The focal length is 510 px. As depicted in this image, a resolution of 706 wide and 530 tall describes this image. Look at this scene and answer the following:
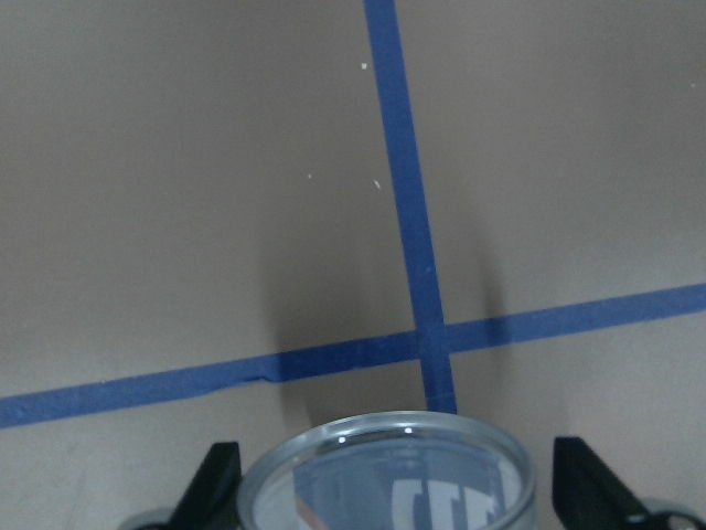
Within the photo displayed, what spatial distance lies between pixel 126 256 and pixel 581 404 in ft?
0.533

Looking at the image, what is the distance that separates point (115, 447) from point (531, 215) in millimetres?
159

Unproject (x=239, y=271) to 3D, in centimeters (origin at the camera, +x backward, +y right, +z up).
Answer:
(-16.8, -3.8, -0.1)

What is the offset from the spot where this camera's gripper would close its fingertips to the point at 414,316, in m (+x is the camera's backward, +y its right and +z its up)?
(-0.013, 0.008, 0.041)

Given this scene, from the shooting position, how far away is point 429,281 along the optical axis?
17.3 centimetres

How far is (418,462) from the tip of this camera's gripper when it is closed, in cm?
0.9

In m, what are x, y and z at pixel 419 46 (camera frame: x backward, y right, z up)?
(-0.169, 0.022, 0.073)

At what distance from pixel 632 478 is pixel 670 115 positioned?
12.8 cm

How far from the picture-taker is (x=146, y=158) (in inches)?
6.47

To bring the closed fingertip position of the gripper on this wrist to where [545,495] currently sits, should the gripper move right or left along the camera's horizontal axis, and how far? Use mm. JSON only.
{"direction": "right", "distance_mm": 55}

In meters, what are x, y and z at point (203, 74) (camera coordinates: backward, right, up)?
(-0.164, -0.048, 0.062)

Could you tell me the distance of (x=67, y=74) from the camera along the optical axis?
0.529 ft

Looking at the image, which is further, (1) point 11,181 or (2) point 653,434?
(2) point 653,434

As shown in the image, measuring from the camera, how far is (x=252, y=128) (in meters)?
0.166

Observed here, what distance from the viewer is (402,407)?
0.572 feet

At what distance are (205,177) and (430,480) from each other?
12.0 centimetres

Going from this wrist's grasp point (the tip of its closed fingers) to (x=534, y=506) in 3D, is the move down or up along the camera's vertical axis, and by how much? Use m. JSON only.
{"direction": "down", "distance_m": 0.023}

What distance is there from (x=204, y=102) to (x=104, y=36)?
0.037m

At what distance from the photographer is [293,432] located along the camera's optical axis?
0.172 metres

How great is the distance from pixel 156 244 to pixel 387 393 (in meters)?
0.091

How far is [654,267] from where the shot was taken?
17.9 cm

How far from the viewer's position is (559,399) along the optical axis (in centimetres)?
17.9

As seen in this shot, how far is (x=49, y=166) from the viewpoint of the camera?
6.39 inches

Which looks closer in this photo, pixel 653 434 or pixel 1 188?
pixel 1 188
